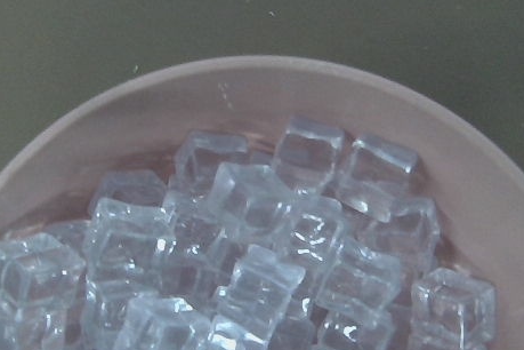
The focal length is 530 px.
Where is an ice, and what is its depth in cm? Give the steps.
Location: (307, 151)
Opposite edges: (296, 189), (316, 122)
Apparent size = √((316 − 296)² + (189 − 122)²) = 70 px
Real size ≈ 2.5 cm
Depth = focal length × real size / apparent size = 530 × 2.5 / 70 = 18.9 cm
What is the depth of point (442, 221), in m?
0.198
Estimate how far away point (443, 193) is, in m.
0.189
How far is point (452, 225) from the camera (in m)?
0.197
